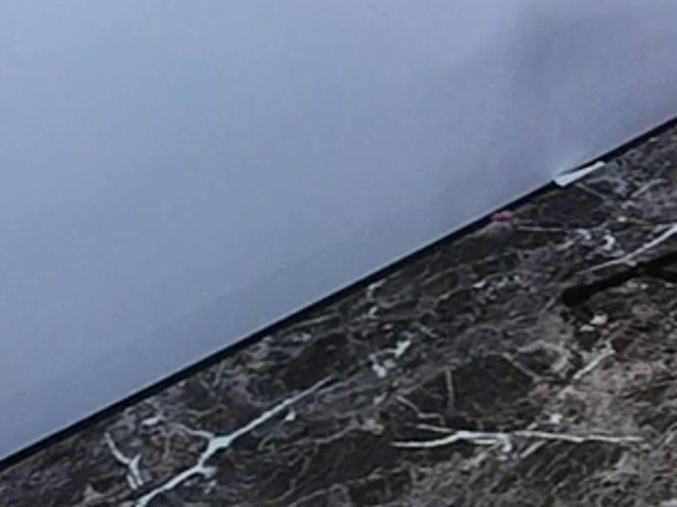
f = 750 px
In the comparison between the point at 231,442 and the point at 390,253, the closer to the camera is the point at 231,442.
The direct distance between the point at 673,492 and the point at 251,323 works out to fifteen inches.
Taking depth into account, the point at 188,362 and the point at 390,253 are eight inches apart.
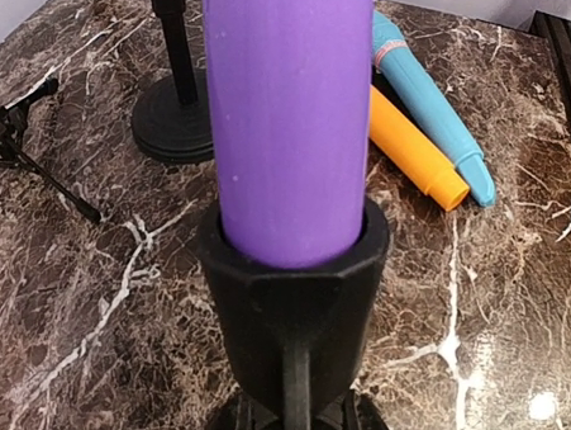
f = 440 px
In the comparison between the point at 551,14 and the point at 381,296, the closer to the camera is the point at 381,296.
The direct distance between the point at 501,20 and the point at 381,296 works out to nineteen inches.
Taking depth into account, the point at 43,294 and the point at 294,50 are eleven inches apart.
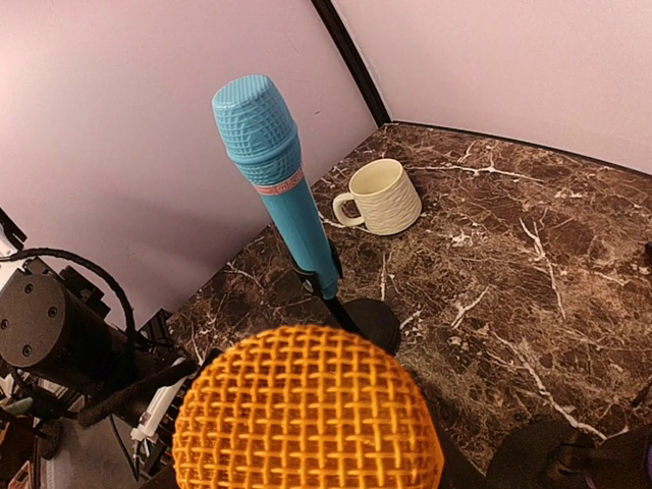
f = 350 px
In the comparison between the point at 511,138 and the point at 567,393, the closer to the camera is the point at 567,393.
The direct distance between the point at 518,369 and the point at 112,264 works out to twenty-nine inches.
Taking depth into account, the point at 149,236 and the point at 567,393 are twenty-nine inches apart.
